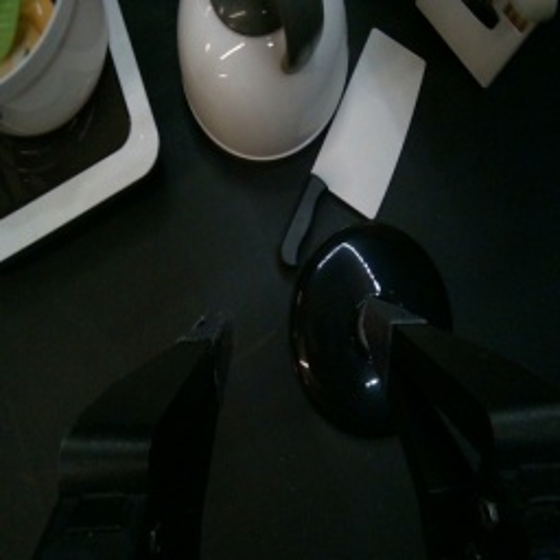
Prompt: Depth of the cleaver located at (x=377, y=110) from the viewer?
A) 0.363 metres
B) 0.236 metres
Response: B)

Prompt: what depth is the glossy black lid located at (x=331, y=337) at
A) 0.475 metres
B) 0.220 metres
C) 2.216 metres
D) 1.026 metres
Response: B)

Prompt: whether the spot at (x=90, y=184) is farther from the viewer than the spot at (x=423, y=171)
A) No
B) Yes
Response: A)

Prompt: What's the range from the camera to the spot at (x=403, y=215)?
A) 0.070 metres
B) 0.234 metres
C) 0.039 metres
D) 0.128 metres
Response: B)

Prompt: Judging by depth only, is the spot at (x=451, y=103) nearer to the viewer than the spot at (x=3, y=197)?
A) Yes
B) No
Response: B)

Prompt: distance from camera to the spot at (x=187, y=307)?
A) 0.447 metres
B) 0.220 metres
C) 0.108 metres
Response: B)

